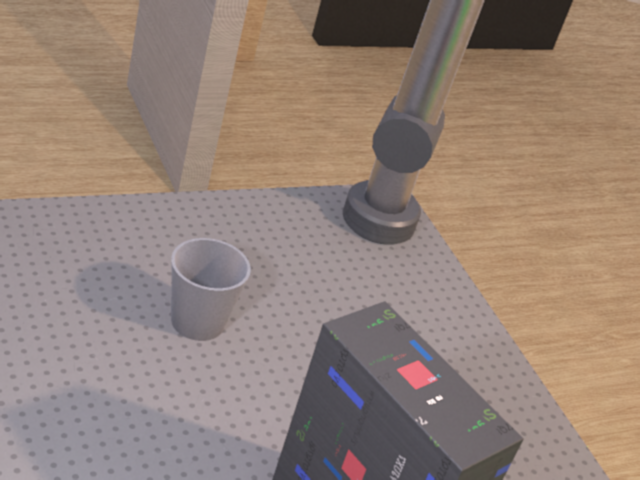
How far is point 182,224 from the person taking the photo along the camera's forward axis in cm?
129.2

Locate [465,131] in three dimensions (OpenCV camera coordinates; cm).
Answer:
(42.5, -31.7, 325.0)

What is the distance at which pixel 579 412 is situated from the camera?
94.99 inches

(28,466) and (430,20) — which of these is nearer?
(28,466)

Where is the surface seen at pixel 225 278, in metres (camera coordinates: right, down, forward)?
(-0.099, 0.040, 1.166)

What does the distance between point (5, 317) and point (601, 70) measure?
9.996 ft

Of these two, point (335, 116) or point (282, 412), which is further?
point (335, 116)

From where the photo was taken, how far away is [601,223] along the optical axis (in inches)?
119.43

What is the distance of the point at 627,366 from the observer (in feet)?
8.451

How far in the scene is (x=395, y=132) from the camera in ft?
4.158

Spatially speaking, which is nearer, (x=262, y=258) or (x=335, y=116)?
(x=262, y=258)

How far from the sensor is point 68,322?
1.125 metres

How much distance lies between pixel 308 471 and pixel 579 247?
208.8 cm

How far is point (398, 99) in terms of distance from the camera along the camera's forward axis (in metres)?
1.272

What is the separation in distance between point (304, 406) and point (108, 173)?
6.039 feet

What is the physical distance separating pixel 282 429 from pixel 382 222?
0.344 meters

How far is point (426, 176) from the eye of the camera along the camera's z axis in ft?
9.872
